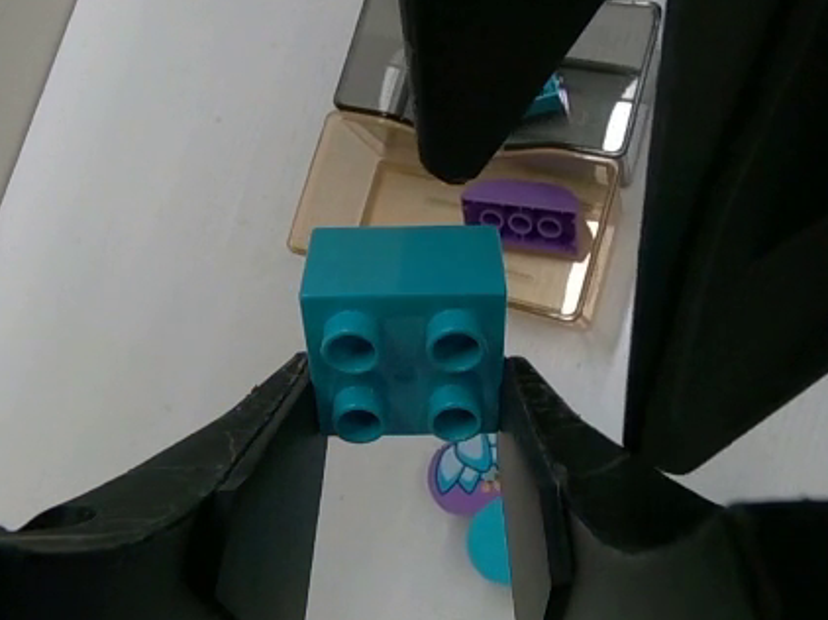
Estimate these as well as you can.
nearer item, the purple brick at (536, 216) vs the teal two-by-two brick at (405, 305)	teal two-by-two brick
the purple brick at (536, 216) length estimate (m)	0.06
the teal two-by-two brick at (405, 305) width (real) (m)	0.03
